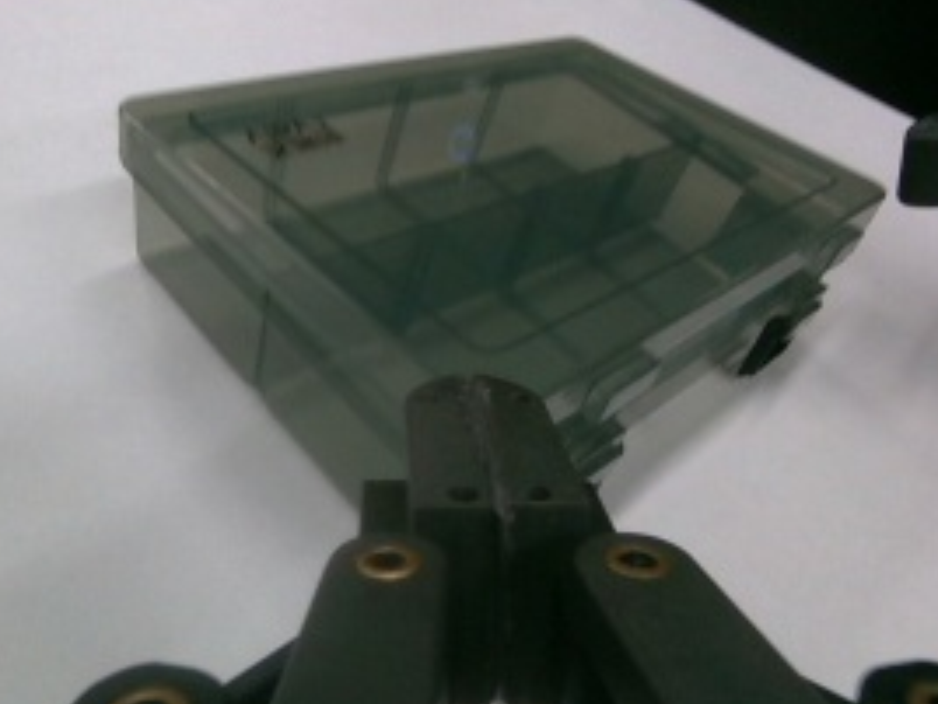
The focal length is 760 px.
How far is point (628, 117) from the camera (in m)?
0.289
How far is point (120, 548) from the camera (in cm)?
16.0
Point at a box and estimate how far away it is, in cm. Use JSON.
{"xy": [635, 260], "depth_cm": 27.9}
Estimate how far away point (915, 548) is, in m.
0.219
